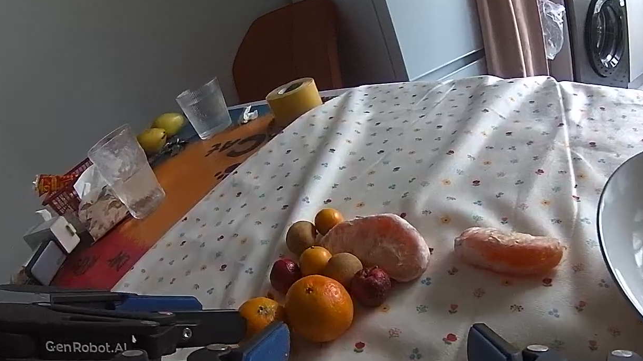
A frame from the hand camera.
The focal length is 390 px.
### Pushing the separate peeled segment rightward: does that bring it nearer the image centre? Answer in JSON.
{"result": "no"}

### Does dragging the separate peeled segment rightward take it away from the middle of the image? Answer in JSON.
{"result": "yes"}

